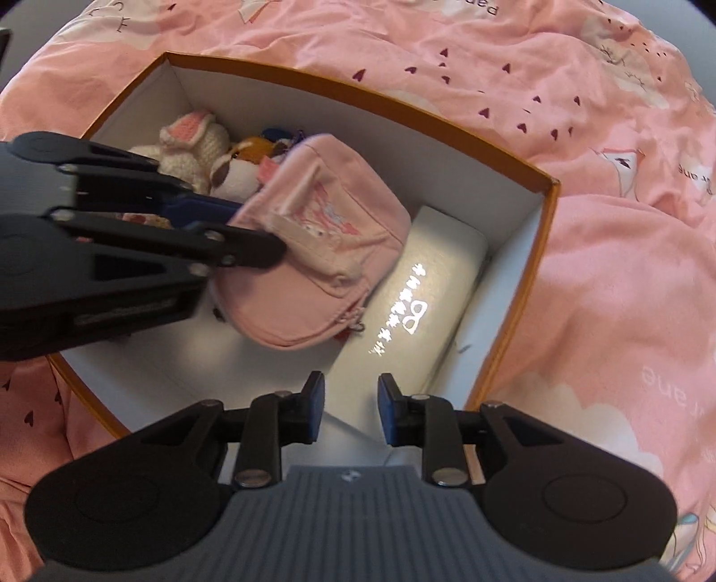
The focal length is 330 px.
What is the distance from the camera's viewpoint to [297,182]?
17.2 cm

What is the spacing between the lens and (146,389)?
194mm

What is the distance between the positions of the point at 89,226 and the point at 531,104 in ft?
1.283

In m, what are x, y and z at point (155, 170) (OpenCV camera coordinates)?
(-0.105, -0.069, 0.147)

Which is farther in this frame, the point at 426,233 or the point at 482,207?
the point at 426,233

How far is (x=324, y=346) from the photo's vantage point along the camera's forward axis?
23.7 cm

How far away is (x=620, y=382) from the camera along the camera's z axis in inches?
6.18

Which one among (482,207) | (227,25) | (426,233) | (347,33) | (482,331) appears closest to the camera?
(482,331)

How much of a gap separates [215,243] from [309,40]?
29.6 cm

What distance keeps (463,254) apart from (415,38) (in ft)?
1.034

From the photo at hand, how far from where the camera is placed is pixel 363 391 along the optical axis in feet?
0.680

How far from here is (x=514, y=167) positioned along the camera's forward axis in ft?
0.498

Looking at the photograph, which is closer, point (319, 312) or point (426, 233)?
point (319, 312)

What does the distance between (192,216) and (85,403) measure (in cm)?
10.9

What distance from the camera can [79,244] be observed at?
2.93 inches

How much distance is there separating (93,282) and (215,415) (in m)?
0.049

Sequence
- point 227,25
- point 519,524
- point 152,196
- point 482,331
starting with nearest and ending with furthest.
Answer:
1. point 519,524
2. point 152,196
3. point 482,331
4. point 227,25

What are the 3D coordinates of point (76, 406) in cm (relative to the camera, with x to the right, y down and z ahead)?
(-25.5, 9.8, 22.0)

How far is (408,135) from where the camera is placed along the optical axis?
176 millimetres

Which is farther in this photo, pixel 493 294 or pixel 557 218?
pixel 557 218

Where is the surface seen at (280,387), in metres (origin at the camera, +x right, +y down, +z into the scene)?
(-0.052, 0.062, 0.233)

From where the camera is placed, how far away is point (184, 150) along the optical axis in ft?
0.698

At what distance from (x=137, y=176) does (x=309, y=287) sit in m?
0.106
